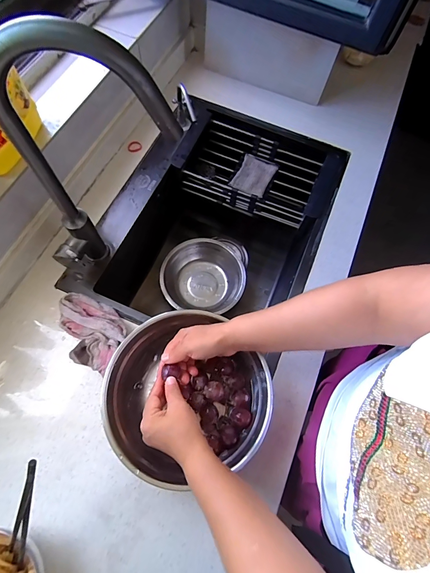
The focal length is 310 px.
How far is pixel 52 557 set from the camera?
448 mm

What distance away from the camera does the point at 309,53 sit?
2.241ft

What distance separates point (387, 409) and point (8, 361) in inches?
23.17

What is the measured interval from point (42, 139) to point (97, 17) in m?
0.343

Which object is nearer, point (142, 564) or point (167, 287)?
point (142, 564)

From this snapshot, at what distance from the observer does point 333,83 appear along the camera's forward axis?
0.972 m

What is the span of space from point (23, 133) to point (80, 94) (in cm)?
26.8

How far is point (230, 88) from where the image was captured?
0.873 metres

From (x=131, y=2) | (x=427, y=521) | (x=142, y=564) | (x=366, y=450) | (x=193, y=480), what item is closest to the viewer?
(x=427, y=521)

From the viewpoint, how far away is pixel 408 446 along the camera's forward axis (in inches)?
9.80

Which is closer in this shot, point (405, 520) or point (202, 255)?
point (405, 520)

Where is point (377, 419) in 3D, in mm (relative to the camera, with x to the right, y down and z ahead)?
(144, 118, 276)

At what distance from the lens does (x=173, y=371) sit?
0.474 metres

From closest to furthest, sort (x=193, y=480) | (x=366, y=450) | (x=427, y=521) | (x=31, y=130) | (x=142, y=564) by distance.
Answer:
(x=427, y=521) < (x=366, y=450) < (x=193, y=480) < (x=142, y=564) < (x=31, y=130)

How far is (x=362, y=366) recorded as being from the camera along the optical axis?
43.7 centimetres

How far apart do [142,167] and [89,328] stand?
411 millimetres

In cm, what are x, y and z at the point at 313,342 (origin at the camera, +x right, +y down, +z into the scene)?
(13.2, 7.5, 42.0)

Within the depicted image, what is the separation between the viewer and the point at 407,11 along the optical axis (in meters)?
0.564

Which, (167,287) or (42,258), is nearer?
(42,258)

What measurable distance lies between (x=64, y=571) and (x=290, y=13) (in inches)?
40.48

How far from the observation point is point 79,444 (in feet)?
1.675

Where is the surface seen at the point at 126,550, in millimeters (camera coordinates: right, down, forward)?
(-132, 391, 462)

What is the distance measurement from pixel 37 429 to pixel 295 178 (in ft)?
2.610
